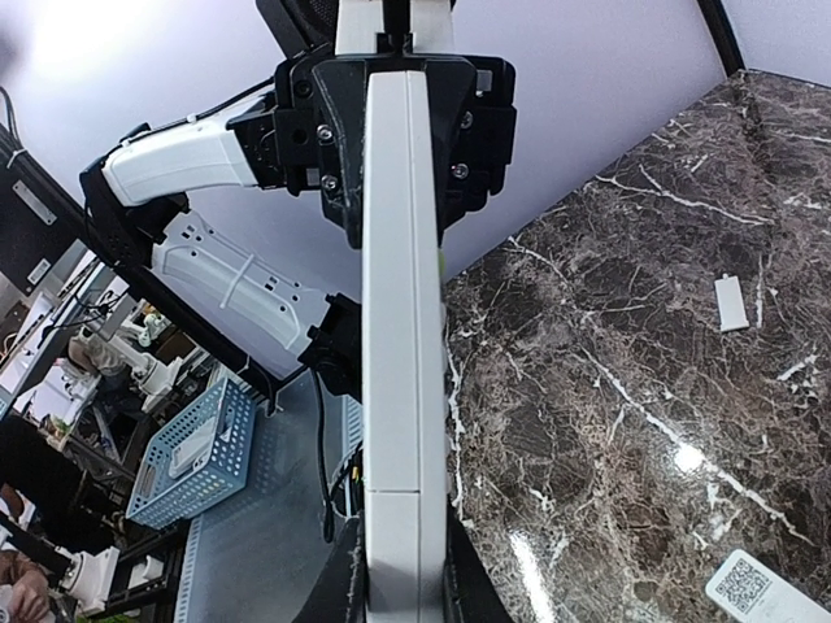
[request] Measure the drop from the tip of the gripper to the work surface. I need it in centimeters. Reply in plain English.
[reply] The drop is 25.4 cm.
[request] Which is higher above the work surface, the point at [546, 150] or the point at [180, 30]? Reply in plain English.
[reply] It's the point at [180, 30].
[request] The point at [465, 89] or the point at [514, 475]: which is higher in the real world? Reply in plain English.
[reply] The point at [465, 89] is higher.
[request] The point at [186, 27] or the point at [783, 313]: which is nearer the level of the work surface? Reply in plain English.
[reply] The point at [783, 313] is lower.
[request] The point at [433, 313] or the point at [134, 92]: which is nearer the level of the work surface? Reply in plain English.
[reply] The point at [433, 313] is lower.
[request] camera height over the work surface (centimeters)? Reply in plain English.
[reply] The camera is at 33.4 cm.
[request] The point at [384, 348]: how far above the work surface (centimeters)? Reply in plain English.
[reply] It's 29.1 cm up.
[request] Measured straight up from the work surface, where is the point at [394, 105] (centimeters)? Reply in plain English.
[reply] It's 31.7 cm up.
